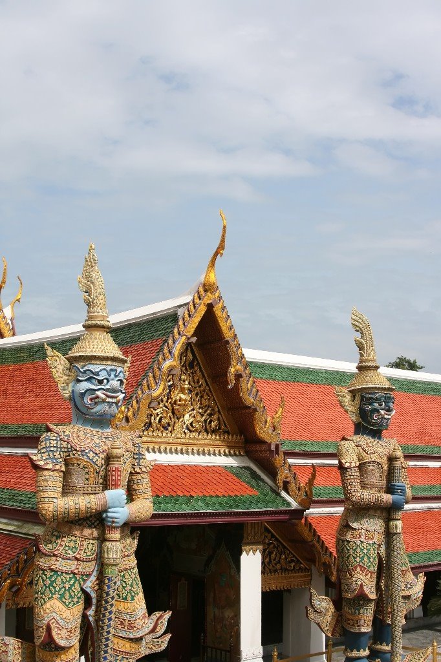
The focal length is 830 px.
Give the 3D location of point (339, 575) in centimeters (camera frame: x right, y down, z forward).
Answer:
(128, 261, 888)

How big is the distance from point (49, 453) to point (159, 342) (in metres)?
3.67

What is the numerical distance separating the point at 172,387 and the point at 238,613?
2.86 metres

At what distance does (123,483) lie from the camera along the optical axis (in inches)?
279

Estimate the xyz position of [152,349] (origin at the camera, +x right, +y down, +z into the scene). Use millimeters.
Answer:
(-847, 229, 10305)

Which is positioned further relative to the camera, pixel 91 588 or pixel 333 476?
pixel 333 476

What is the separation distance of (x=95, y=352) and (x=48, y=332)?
281 inches

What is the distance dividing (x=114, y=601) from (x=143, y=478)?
1.05 meters

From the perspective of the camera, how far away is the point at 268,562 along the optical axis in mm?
10734

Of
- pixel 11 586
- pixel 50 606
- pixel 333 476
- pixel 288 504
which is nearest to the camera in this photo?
pixel 50 606

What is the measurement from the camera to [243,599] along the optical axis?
32.2 ft

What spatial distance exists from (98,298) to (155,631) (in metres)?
3.01

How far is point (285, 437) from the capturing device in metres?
12.4

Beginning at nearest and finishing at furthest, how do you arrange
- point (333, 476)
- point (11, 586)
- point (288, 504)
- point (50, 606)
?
point (50, 606) → point (11, 586) → point (288, 504) → point (333, 476)

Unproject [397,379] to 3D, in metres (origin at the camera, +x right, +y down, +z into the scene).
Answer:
(3.40, 0.93, 15.88)

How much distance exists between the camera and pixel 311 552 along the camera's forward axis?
35.3 feet

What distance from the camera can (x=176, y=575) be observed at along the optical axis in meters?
11.5

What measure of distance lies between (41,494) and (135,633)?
1.49 m

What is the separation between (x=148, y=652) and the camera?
7.30 metres

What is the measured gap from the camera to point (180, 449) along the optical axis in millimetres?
9875

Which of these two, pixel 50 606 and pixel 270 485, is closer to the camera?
pixel 50 606

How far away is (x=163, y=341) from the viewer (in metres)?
10.2

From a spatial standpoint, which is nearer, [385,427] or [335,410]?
[385,427]
